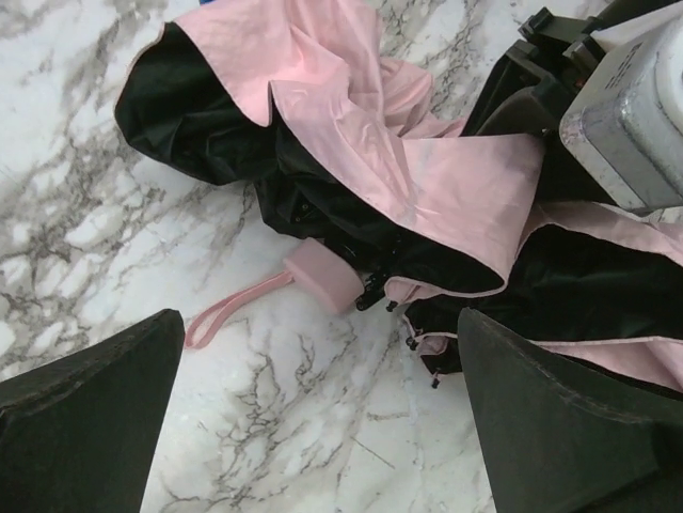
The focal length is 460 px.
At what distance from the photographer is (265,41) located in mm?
252

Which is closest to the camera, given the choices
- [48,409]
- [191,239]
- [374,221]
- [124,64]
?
[48,409]

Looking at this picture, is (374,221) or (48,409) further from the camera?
(374,221)

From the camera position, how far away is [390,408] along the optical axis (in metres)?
0.282

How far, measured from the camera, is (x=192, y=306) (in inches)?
11.50

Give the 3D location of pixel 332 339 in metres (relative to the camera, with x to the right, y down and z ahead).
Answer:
(-0.006, 0.052, 0.291)

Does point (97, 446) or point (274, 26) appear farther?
point (274, 26)

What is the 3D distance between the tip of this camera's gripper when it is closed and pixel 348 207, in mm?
84

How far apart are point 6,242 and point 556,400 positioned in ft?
1.101

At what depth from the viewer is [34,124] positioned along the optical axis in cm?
31.8

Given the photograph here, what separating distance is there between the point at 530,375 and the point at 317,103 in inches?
5.12

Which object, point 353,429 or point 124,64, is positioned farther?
point 124,64

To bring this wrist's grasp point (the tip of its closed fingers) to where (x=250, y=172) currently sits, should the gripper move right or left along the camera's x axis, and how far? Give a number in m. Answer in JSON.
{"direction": "left", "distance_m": 0.046}

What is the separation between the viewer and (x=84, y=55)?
0.333 meters

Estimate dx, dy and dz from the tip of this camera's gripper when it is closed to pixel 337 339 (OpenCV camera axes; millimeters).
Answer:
(5, 32, 142)

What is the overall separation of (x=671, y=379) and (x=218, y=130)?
10.47 inches

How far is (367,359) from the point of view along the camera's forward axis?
289mm

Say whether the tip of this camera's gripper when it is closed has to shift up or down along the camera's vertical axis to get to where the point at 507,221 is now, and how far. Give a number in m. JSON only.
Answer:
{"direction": "up", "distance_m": 0.034}

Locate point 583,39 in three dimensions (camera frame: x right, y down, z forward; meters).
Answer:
(0.093, -0.083, 0.176)

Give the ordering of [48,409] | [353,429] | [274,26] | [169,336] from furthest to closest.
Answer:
[353,429] → [274,26] → [169,336] → [48,409]

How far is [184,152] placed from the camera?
26.5cm

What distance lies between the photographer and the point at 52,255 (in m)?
0.296

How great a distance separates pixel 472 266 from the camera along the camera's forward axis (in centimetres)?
20.4

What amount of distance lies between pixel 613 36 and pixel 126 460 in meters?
0.203

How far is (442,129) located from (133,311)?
9.31 inches

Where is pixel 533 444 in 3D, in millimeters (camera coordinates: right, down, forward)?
(39, 38, 93)

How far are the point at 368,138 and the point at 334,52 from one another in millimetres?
112
